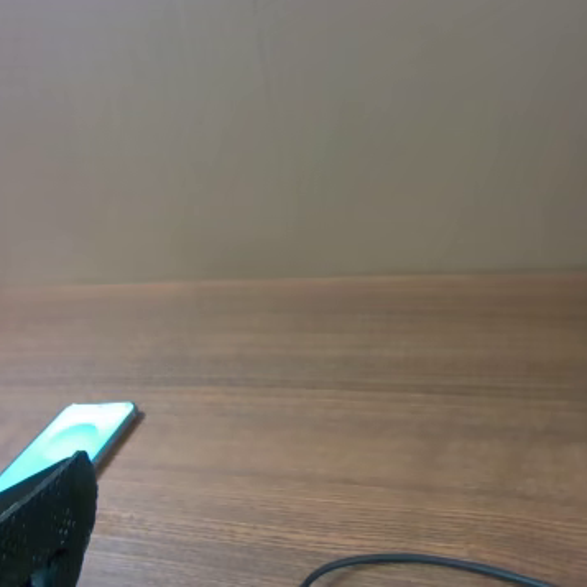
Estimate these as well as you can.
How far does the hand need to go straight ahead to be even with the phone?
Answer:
Roughly 265mm
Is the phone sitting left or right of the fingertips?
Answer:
Left
